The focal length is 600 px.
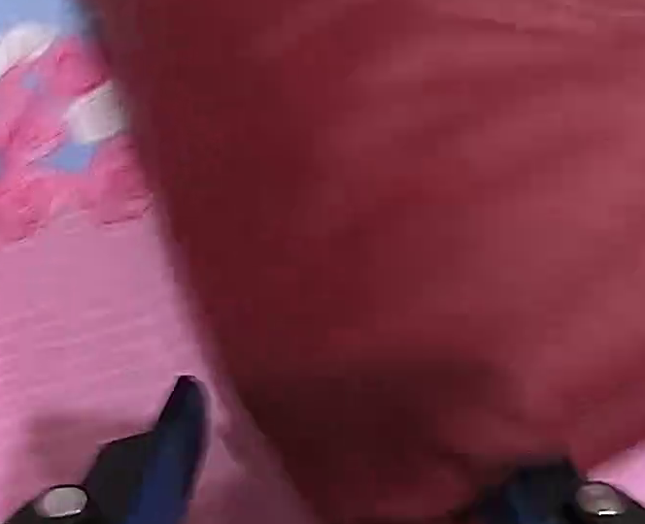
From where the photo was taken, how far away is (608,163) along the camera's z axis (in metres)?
0.094

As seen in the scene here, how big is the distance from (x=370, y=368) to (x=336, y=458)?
0.020 meters

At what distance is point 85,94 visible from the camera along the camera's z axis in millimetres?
219

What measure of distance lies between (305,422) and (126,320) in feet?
0.257

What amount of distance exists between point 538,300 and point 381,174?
3.3cm

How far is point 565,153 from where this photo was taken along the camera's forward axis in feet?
0.310

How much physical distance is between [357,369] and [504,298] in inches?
1.01

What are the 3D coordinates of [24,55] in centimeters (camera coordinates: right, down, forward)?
(-13.3, -9.1, 23.2)

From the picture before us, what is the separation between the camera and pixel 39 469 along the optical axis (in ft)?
0.433

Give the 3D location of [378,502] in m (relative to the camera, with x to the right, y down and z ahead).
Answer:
(0.009, 0.041, 0.095)

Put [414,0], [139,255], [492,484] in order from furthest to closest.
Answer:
[139,255] → [414,0] → [492,484]

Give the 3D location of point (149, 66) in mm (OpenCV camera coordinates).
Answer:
(-47, -53, 151)

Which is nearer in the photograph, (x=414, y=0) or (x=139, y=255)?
(x=414, y=0)

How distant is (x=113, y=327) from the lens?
159 mm

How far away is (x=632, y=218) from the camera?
0.297 ft

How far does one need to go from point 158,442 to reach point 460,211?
0.061 metres

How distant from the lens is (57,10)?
0.249 meters

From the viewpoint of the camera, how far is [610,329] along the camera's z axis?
8.7cm

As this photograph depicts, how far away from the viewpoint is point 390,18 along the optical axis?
0.110 metres

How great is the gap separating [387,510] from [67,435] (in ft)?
0.287

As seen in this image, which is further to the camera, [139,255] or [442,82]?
[139,255]

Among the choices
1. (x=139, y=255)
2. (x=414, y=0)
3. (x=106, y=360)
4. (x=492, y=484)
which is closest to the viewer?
(x=492, y=484)

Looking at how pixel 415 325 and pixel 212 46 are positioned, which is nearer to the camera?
pixel 415 325
